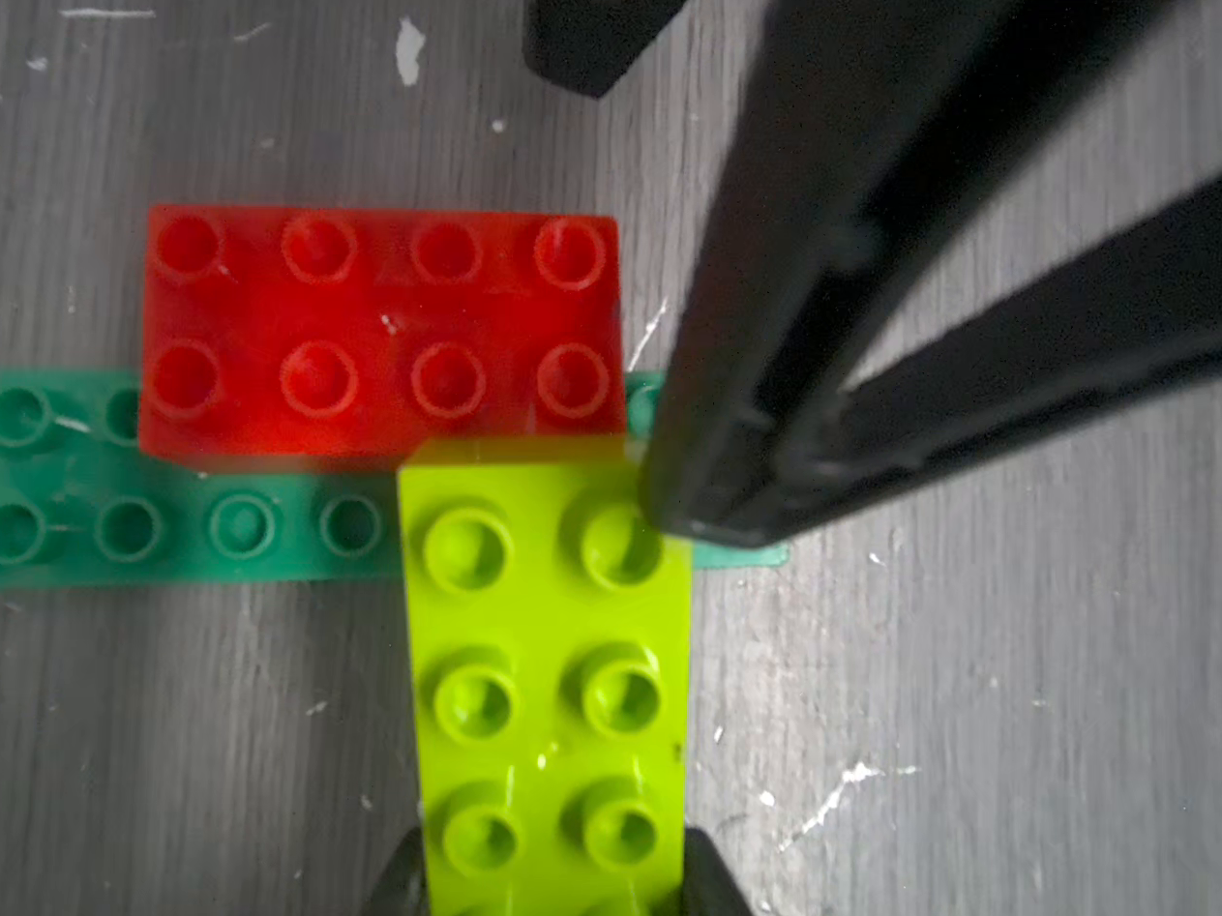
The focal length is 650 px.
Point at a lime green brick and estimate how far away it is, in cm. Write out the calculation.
Location: (544, 576)
Edges: (415, 724), (686, 704)
Size in pixels = √((686 − 415)² + (724 − 704)²) = 272 px
True size ≈ 3.1 cm
Depth = focal length × true size / size in pixels = 650 × 3.1 / 272 = 7.4 cm
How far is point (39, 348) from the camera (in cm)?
11.8
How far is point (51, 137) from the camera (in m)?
0.121
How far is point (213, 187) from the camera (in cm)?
12.4
